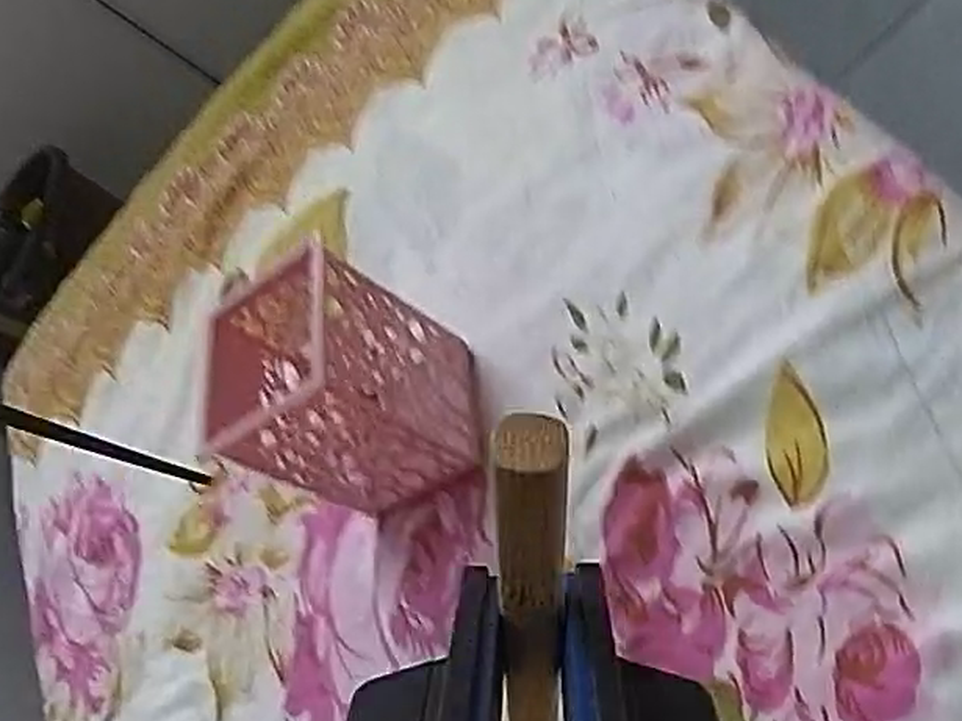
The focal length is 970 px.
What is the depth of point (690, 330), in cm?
37.5
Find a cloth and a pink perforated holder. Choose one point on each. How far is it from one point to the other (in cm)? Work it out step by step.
Cloth: pixel (875, 498), depth ~ 30.1 cm
Pink perforated holder: pixel (335, 391), depth ~ 35.5 cm
Offset across the image ~ 18.9 cm
Depth offset = 35.5 - 30.1 = 5.4 cm
Straight-line distance = sqrt(offset across the image**2 + depth offset**2) = sqrt(18.9**2 + 5.4**2) = 19.7 cm
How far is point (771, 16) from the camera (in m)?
0.839
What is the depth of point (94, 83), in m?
1.150
